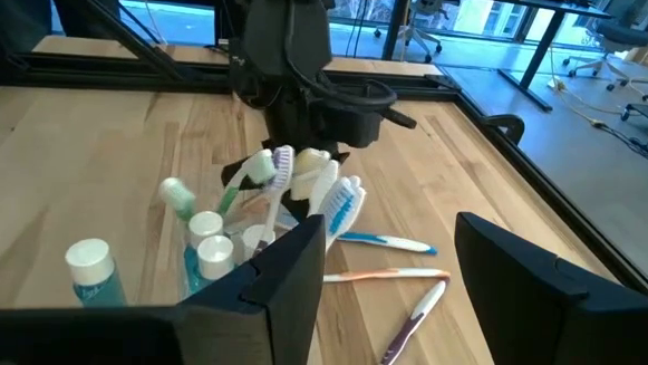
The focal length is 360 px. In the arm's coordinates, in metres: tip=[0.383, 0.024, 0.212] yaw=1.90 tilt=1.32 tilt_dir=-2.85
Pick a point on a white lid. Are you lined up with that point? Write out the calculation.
White lid: pixel (88, 257)
Going straight down, the gripper lands: below the picture
Gap right in the picture ≈ -0.166 m
Gap up in the picture ≈ 0.069 m
Picture right, in the arm's axes = (cos(yaw), sin(yaw)) = (cos(1.90), sin(1.90)) = (-0.323, 0.946)
Picture up, in the arm's axes = (-sin(yaw), cos(yaw)) = (-0.946, -0.323)
Move = gap right × picture right + gap up × picture up = -0.166 × (-0.323, 0.946) + 0.069 × (-0.946, -0.323) = (-0.012, -0.179) m
Goal = tip + move = (0.383, 0.024) + (-0.012, -0.179) = (0.371, -0.155) m
Distance to move = √((-0.012)² + (-0.179)²) = 0.179 m
Lined up (within 0.02 m)? 0.179 ≥ 0.02, so no
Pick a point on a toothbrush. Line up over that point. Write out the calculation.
Toothbrush: pixel (429, 299)
Going straight down, the gripper lands: below the picture
Gap right in the picture ≈ 0.086 m
Gap up in the picture ≈ 0.130 m
Picture right, in the arm's axes = (cos(yaw), sin(yaw)) = (cos(1.90), sin(1.90)) = (-0.323, 0.946)
Picture up, in the arm's axes = (-sin(yaw), cos(yaw)) = (-0.946, -0.323)
Move = gap right × picture right + gap up × picture up = 0.086 × (-0.323, 0.946) + 0.130 × (-0.946, -0.323) = (-0.151, 0.039) m
Goal = tip + move = (0.383, 0.024) + (-0.151, 0.039) = (0.232, 0.063) m
Distance to move = √((-0.151)² + 0.039²) = 0.156 m
Already lined up (within 0.02 m)? 0.156 ≥ 0.02, so no
